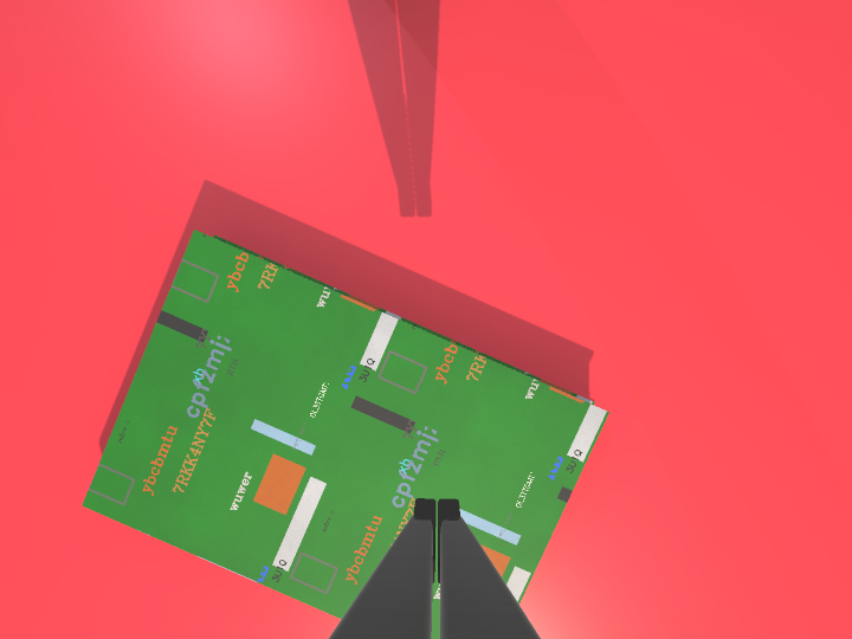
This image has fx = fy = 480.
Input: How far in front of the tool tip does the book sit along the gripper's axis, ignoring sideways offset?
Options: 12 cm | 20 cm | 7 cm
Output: 7 cm
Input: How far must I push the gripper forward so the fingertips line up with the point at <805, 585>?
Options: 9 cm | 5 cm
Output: 9 cm
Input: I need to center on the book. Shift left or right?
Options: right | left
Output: left
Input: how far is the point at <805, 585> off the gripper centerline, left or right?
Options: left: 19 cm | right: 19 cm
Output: right: 19 cm
